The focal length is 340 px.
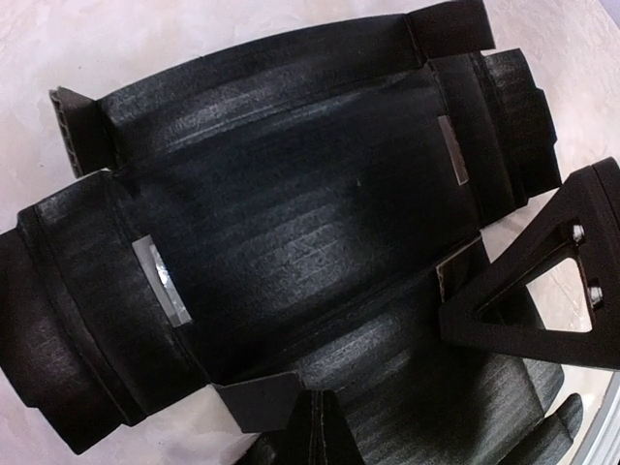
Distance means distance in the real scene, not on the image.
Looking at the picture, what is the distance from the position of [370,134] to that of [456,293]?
0.07 meters

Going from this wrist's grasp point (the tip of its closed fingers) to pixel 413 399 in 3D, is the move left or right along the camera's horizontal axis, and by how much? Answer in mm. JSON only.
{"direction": "right", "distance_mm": 40}

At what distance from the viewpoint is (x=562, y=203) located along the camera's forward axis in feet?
0.31

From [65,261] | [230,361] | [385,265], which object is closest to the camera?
[65,261]

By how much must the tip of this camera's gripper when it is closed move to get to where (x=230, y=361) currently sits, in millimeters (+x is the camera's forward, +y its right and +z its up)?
(12, -28, 8)

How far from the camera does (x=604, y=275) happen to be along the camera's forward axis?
7.6 cm

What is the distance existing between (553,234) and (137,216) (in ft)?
0.46

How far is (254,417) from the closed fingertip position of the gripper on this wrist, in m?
0.03

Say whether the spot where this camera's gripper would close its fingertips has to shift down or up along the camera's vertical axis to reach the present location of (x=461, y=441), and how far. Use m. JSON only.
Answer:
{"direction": "down", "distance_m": 0.041}

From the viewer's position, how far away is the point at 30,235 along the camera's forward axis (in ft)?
0.25

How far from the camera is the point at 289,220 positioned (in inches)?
4.58

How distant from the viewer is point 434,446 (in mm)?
119

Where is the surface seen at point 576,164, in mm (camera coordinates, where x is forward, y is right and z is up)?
(176, 176, 46)

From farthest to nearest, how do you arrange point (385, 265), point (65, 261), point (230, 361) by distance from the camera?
1. point (385, 265)
2. point (230, 361)
3. point (65, 261)

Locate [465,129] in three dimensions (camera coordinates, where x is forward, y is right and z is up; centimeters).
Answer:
(13.5, 6.8, 4.6)

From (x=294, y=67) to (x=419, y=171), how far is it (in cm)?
6.4

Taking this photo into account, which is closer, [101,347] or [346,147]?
[101,347]

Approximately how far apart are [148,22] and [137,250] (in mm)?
101

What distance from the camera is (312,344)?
116mm

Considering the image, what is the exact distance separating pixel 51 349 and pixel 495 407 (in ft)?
0.58

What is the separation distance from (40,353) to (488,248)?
7.03 inches

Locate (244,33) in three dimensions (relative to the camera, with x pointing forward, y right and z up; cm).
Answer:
(12.8, -2.8, 8.6)

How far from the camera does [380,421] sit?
0.389 feet

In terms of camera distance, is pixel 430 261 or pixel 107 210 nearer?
pixel 107 210

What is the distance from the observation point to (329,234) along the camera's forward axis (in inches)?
4.75

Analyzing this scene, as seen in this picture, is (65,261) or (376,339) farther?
(376,339)

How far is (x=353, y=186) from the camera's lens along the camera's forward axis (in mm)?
124
